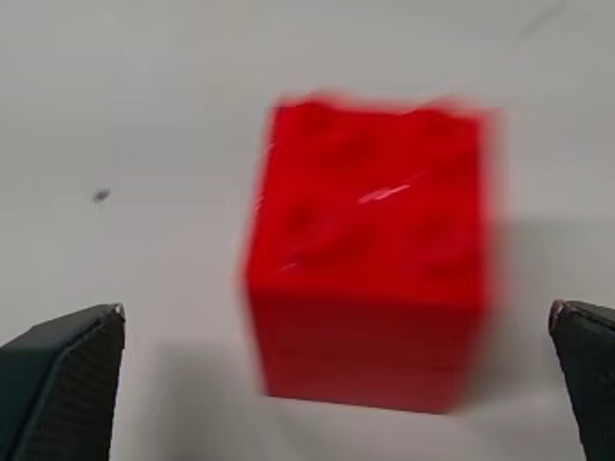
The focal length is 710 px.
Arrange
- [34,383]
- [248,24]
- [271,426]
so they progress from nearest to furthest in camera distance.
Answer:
[34,383] < [271,426] < [248,24]

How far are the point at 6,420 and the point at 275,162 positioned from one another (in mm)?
44

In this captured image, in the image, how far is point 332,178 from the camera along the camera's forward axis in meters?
0.090

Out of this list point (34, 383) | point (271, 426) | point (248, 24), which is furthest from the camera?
point (248, 24)

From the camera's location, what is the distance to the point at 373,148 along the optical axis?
3.60 inches

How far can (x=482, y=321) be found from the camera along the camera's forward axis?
8.1 centimetres

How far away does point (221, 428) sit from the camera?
0.103 metres

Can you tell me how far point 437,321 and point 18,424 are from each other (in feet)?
0.153

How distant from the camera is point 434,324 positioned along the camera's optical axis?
0.085 metres

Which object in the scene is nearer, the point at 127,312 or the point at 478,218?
the point at 478,218

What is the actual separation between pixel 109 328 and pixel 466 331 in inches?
1.76

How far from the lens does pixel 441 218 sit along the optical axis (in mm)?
85

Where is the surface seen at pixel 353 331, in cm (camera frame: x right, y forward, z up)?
(0.6, 9.0, -1.3)

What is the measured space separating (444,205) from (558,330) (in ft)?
0.097

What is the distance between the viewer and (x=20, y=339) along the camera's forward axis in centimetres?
8.0

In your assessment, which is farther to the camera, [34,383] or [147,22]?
[147,22]

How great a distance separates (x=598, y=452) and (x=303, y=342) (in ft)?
0.126

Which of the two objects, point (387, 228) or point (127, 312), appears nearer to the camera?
point (387, 228)

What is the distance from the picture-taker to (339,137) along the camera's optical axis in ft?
0.303

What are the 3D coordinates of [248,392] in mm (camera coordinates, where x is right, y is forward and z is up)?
(-9, 107, -25)

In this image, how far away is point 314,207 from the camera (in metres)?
0.088

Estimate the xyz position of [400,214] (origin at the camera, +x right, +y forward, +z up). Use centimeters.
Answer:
(1.1, 8.6, 0.2)
